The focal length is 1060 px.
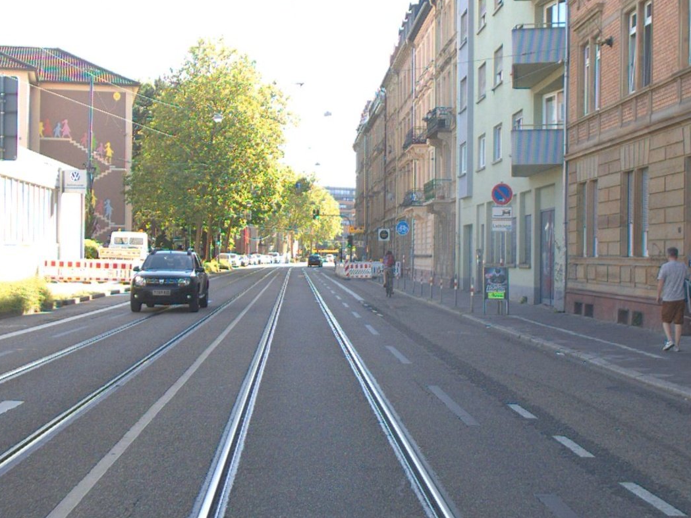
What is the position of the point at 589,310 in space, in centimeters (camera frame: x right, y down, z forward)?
(630, 128, 2771)

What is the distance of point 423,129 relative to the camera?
64539 mm

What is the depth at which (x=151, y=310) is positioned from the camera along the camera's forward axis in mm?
27996

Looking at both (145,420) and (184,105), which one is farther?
(184,105)

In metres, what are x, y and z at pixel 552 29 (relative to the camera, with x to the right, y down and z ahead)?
(5.82, -6.16, 30.02)

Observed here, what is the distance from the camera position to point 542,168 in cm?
3190

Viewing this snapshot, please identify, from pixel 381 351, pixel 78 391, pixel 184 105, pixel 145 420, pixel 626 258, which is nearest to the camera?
pixel 145 420

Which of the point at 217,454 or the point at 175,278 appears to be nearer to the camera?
the point at 217,454

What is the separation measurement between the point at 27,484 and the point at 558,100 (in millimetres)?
28588

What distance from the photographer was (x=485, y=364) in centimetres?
1579

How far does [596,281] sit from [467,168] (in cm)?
1930

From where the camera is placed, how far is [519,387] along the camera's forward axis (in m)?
13.1

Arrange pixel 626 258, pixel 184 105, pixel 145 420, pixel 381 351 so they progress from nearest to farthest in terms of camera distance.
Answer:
pixel 145 420, pixel 381 351, pixel 626 258, pixel 184 105

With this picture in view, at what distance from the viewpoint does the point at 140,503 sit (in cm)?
652

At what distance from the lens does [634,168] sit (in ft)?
79.6

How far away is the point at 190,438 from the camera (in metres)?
8.77

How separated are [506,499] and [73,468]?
2.98 meters

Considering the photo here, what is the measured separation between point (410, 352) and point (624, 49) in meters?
11.3

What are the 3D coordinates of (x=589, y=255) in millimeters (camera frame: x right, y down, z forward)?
(6353, -97, 27856)

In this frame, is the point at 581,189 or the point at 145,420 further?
the point at 581,189

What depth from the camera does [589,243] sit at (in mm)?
27846

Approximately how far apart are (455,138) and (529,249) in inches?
650

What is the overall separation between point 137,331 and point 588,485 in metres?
14.2
